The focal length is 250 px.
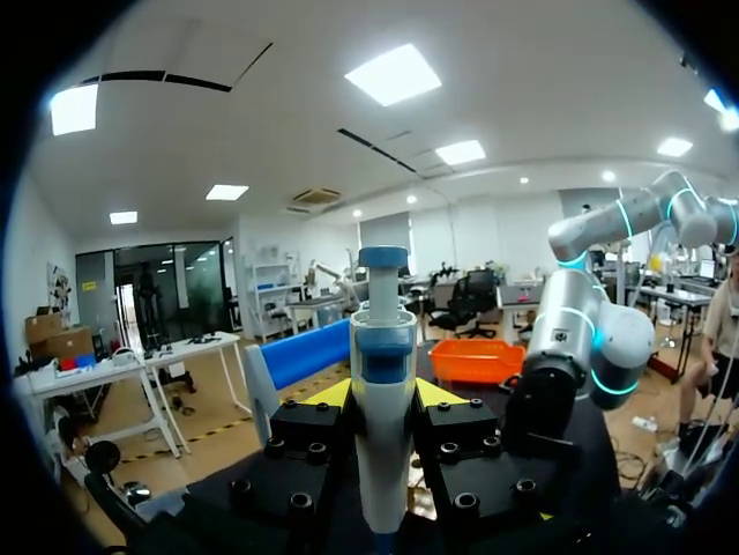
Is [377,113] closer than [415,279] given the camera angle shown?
Yes

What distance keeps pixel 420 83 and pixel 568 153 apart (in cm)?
275.4

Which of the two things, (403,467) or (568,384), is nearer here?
(403,467)

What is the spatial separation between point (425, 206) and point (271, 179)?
3.600 m

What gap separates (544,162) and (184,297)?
738.6 cm

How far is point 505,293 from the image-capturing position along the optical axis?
2293 millimetres

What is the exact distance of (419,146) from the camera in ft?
8.917

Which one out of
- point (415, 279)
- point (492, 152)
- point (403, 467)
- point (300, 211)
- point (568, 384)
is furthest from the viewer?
point (415, 279)

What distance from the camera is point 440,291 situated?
4209 mm

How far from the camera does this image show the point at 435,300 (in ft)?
14.079

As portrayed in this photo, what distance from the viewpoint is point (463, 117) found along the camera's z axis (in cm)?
201.7

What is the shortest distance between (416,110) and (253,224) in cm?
390.6

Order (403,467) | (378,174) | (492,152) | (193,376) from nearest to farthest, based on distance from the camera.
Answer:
(403,467)
(193,376)
(492,152)
(378,174)

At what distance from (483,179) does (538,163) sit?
1.108m

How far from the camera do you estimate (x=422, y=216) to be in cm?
571.8

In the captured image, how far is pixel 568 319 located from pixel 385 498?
287 mm

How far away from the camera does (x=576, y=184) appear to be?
3.488 m

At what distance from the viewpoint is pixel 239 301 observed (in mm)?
4509

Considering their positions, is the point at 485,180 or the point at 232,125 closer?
the point at 232,125

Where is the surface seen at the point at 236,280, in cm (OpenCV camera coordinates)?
(-305.0, -19.3, 449.2)

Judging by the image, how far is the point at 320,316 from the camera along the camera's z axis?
5.265 metres

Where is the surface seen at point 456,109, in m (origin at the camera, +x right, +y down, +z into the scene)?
(0.742, -1.793, 1.875)

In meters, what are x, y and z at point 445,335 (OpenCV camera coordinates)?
(0.911, 0.668, 3.426)
